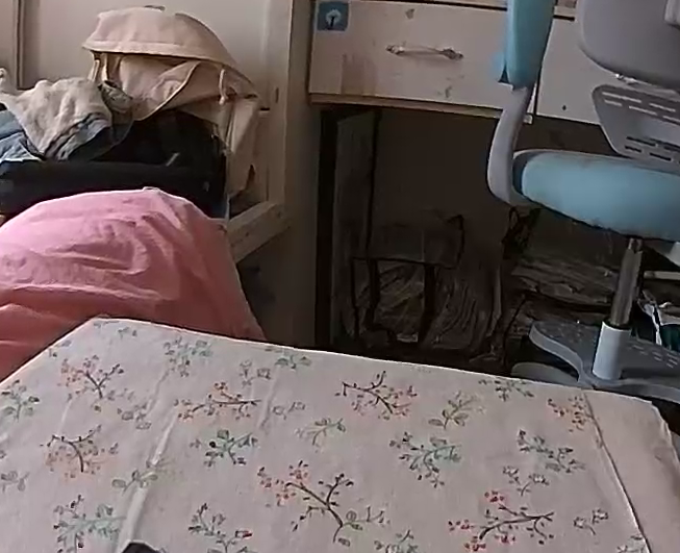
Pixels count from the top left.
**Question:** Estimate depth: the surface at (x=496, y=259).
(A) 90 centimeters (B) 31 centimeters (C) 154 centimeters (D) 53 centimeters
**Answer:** (C) 154 centimeters

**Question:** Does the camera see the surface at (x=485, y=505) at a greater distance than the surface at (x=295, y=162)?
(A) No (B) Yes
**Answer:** (A) No

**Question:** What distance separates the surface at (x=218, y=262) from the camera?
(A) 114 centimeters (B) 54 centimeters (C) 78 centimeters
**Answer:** (C) 78 centimeters

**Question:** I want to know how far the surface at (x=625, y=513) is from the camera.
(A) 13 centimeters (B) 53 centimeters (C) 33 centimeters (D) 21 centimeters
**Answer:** (C) 33 centimeters

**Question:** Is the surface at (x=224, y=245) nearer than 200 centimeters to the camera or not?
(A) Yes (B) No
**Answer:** (A) Yes

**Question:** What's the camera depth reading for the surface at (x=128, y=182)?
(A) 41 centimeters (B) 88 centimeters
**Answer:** (B) 88 centimeters

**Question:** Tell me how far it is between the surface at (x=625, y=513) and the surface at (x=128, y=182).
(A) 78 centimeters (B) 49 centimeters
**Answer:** (A) 78 centimeters

